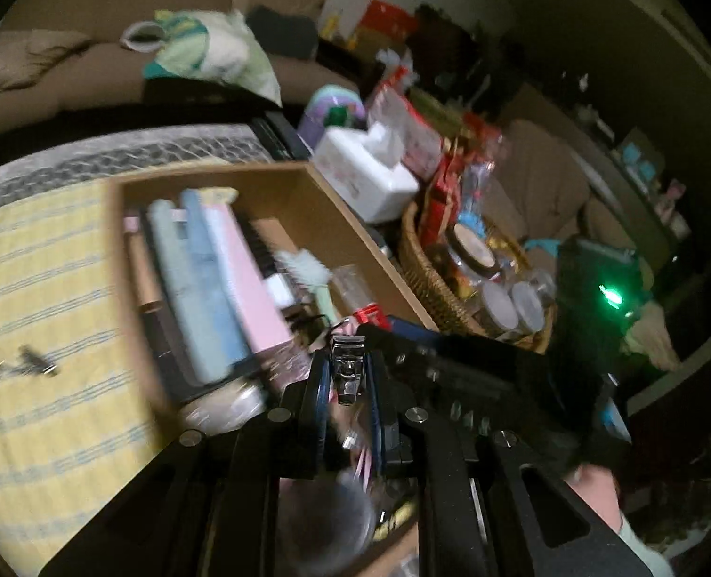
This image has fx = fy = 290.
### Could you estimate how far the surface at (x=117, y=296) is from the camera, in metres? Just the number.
0.134

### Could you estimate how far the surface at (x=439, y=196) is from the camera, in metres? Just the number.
0.414

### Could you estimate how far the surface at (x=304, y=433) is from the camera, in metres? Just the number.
0.072

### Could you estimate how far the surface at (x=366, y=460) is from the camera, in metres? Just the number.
0.186

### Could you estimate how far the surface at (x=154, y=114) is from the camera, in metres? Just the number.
0.603

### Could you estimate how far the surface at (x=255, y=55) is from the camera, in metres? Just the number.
0.649

